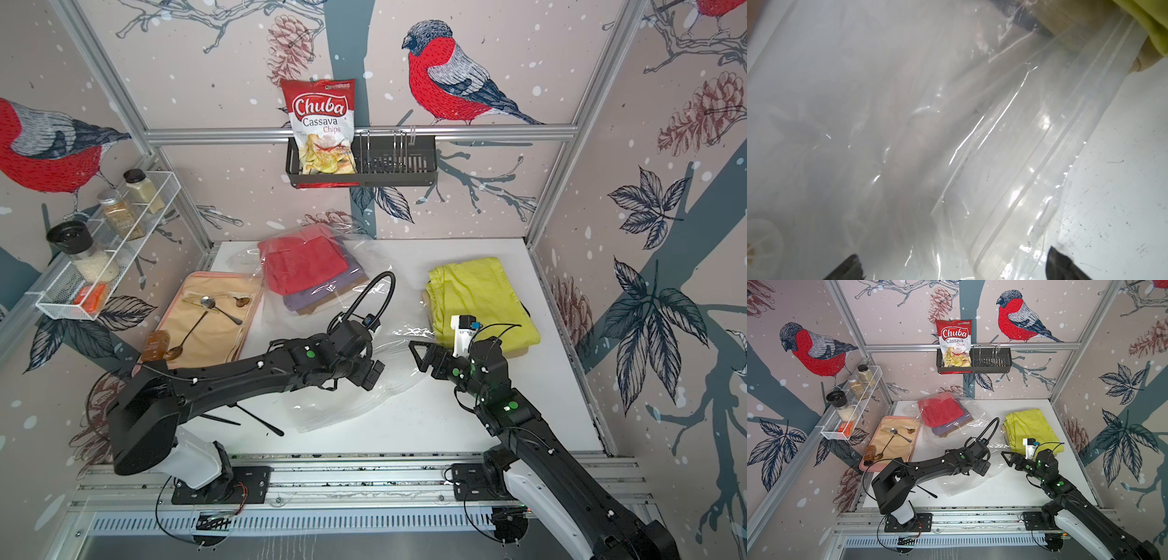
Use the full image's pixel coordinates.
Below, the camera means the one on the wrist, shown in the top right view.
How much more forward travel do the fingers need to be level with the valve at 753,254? Estimated 5.5 centimetres.
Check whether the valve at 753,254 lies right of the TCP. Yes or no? No
